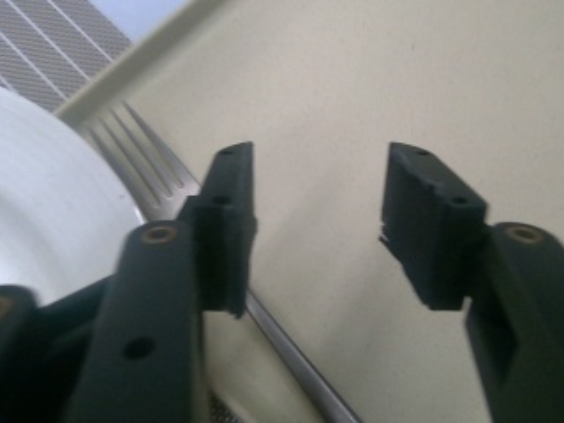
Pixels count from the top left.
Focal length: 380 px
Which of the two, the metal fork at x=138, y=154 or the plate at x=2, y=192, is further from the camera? It would be the metal fork.
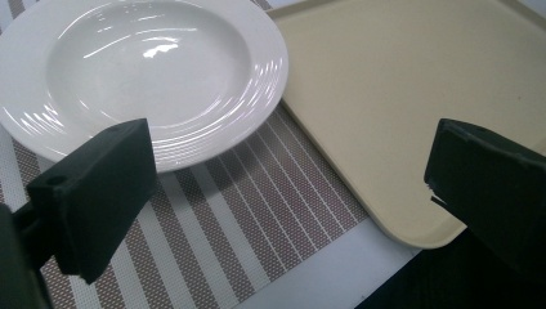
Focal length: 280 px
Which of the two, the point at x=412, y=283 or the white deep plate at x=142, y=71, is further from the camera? It would be the white deep plate at x=142, y=71.
